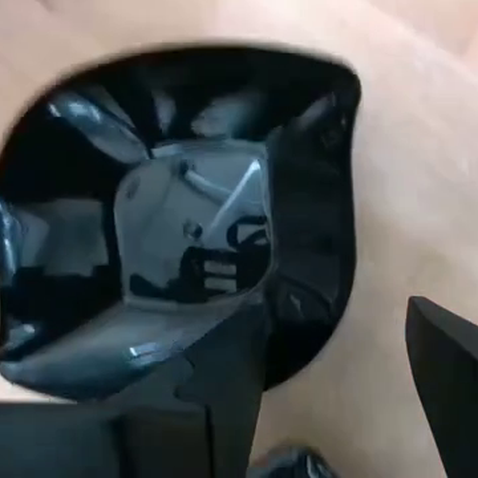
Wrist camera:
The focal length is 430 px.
lateral offset of the plate at (171, 214) from the gripper fingers? I need it in centimetres.
left 4.5
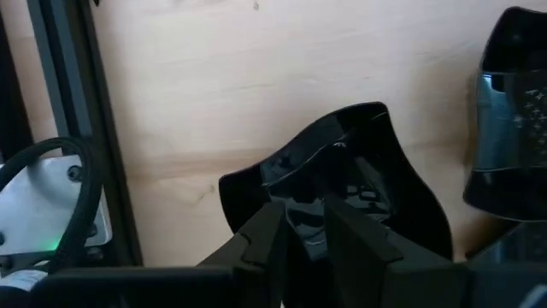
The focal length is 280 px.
lateral offset of the black frame rail at (77, 128) from the gripper fingers? I need it in centimetres.
left 11.6
